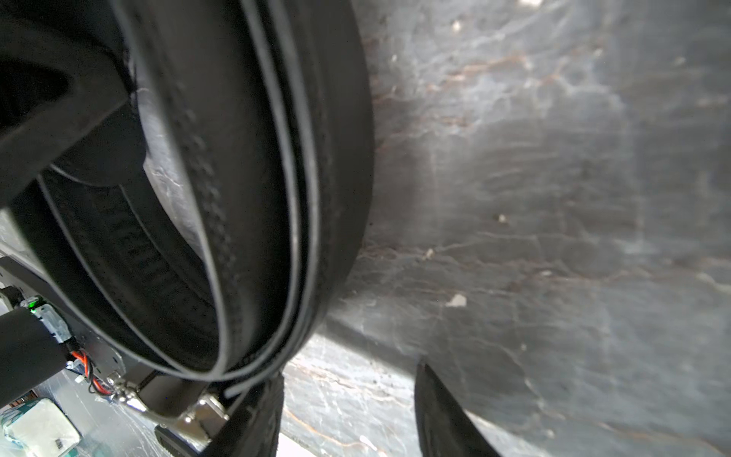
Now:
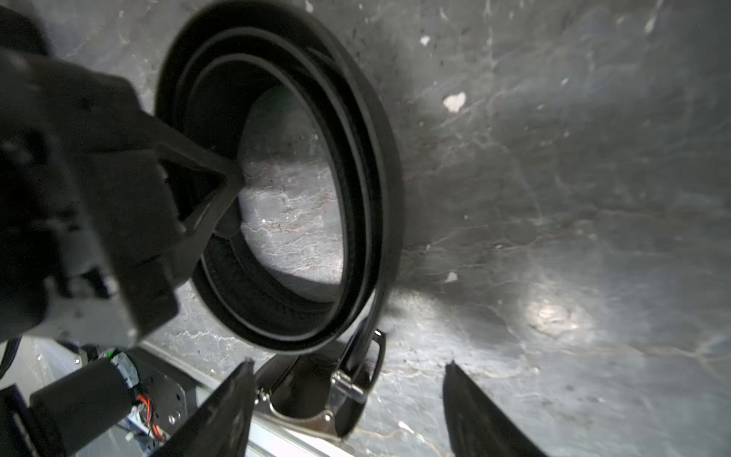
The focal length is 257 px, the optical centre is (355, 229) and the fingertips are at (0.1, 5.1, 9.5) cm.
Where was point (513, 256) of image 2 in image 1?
[566, 292]
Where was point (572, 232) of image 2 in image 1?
[689, 276]
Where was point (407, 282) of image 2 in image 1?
[391, 294]
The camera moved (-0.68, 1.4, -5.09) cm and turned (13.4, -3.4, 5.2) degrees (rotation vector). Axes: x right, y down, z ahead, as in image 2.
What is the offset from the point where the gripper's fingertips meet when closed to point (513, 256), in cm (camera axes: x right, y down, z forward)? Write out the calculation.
Same point in image 1: (566, 292)
Lens distortion: small
With the camera's turn undone = (566, 292) rotated by (-13.4, 3.4, -5.2) degrees = (621, 343)
Parallax in x = 621 - 513 = 108 px
Pixels from centre = 621 - 355 = 266 px
Depth = (focal length × move right - pixels from centre × move ahead) / parallax = (257 × (-0.68) - 266 × (-5.09)) / 108 = (-174.76 - (-1353.94)) / 108 = 1179.18 / 108 = 10.9 cm
Right of the camera = (x - centre x) × depth / focal length = (513 - 355) × 10.9 / 257 = 6.7 cm
Down from the camera = (y - centre y) × depth / focal length = (256 - 229) × 10.9 / 257 = 1.1 cm
Offset = (right, down, depth) - fingertips = (6.7, 1.1, 10.9) - (0.1, 5.1, 9.5) = (6.6, -4.0, 1.4) cm
Is that point where the fingertips would close? no
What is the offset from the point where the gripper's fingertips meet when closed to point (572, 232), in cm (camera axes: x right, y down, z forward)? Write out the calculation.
Same point in image 1: (689, 276)
Lens distortion: small
With the camera's turn undone = (689, 276) rotated by (-13.4, 3.4, -5.2) degrees = (764, 312)
Parallax in x = 764 - 572 = 192 px
Pixels from centre = 764 - 355 = 409 px
Depth = (focal length × move right - pixels from centre × move ahead) / parallax = (257 × (-0.68) - 409 × (-5.09)) / 192 = (-174.76 - (-2081.81)) / 192 = 1907.05 / 192 = 9.9 cm
Right of the camera = (x - centre x) × depth / focal length = (572 - 355) × 9.9 / 257 = 8.4 cm
Down from the camera = (y - centre y) × depth / focal length = (232 - 229) × 9.9 / 257 = 0.1 cm
Offset = (right, down, depth) - fingertips = (8.4, 0.1, 9.9) - (0.1, 5.1, 9.5) = (8.3, -5.0, 0.4) cm
Is that point where the fingertips would close? no
